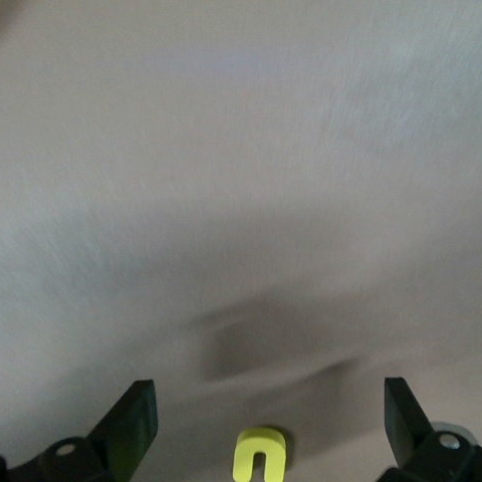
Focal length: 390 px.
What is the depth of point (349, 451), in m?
0.182
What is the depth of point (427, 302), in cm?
17.1
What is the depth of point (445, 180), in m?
0.163
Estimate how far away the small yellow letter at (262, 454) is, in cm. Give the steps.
Real size ≈ 2.3 cm
Opposite edges: (234, 454), (285, 454)
Size in the image = 285 − 234 = 51 px
Distance from the camera = focal length × real size / size in the image = 390 × 2.3 / 51 = 17.6 cm
